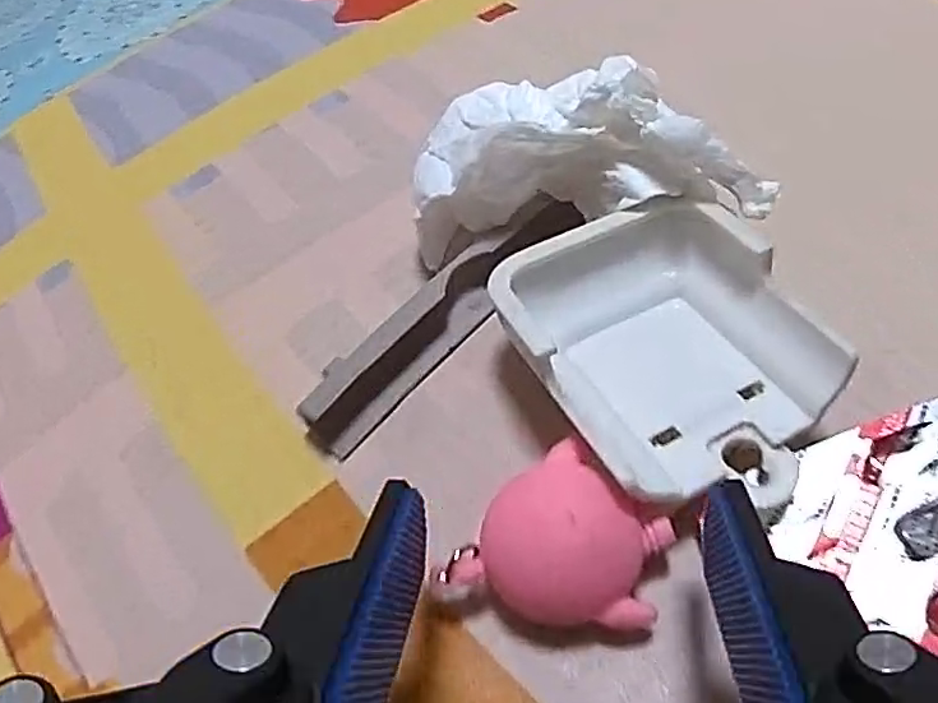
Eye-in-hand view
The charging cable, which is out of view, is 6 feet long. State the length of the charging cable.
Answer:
6 feet
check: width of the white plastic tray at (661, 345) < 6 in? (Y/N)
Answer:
Y
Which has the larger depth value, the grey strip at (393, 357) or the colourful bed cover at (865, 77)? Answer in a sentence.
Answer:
I'd go with the colourful bed cover.
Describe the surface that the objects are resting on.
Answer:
A colourful patterned cover or mat
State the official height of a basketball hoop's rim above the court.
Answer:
A regulation basketball rim is 10 feet (about 3.05 metres) above the court.
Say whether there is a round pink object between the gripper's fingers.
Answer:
Yes, there is.
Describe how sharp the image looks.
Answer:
Somewhat soft and slightly grainy
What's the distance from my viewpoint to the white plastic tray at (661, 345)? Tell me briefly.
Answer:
Roughly 6.4 in from the viewpoint.
